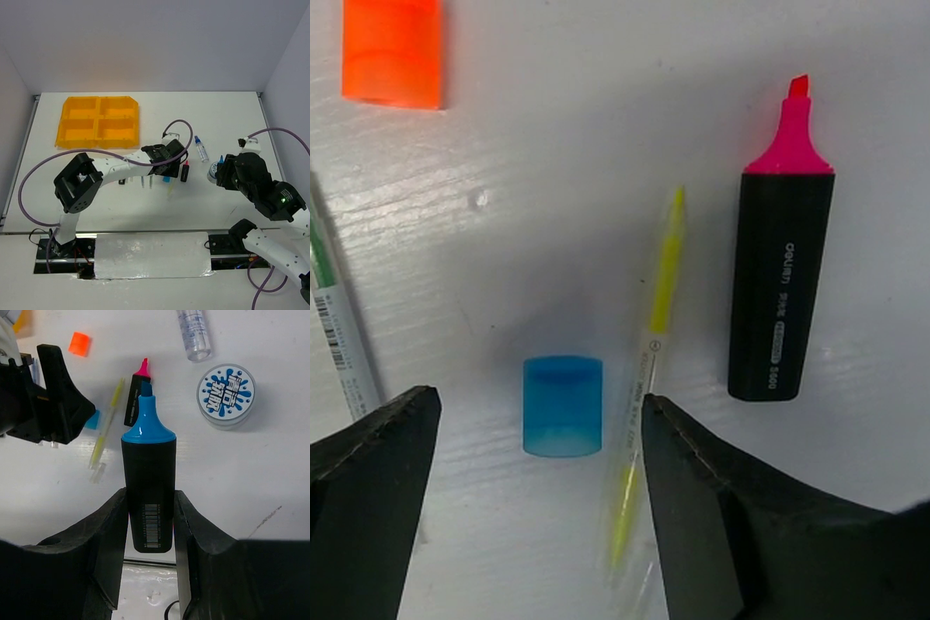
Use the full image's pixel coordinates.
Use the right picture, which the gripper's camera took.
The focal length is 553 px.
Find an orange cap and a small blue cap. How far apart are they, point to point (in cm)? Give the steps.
Orange cap: pixel (393, 52), depth ≈ 15.3 cm
Small blue cap: pixel (564, 405), depth ≈ 18.0 cm
Offset across the image ≈ 11.3 cm
Depth offset = 18.0 - 15.3 = 2.7 cm
Straight-line distance = √(offset across the image² + depth offset²) = √(11.3² + 2.7²) = 11.6 cm
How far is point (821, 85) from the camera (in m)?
0.165
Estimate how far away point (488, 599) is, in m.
0.211
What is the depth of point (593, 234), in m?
0.175
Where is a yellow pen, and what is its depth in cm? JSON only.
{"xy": [657, 372], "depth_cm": 18.7}
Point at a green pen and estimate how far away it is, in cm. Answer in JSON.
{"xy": [320, 274], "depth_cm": 17.1}
